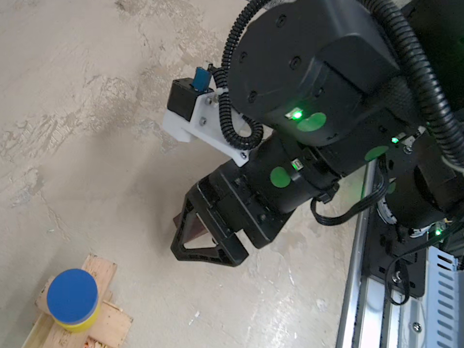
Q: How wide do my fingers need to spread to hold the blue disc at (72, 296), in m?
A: 0.031
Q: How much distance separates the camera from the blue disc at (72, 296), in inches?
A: 8.1
